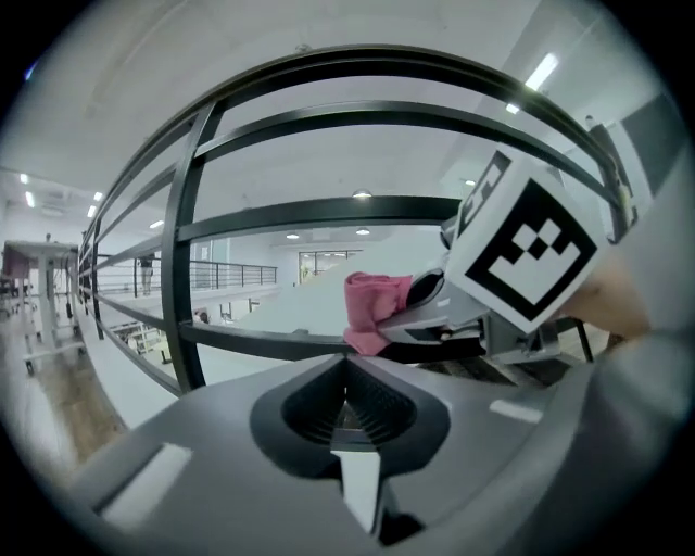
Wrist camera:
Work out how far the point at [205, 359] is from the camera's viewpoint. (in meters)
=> Somewhere near 1.78m.
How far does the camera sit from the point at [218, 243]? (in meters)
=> The camera is 4.59m from the point at [218, 243].
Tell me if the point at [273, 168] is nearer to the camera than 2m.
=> Nope
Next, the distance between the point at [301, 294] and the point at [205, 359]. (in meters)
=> Somewhere around 1.84m.
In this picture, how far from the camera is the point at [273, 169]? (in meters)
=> 3.35m from the camera.
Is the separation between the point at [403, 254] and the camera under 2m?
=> Yep
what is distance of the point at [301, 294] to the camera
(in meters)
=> It's roughly 1.59m from the lens.
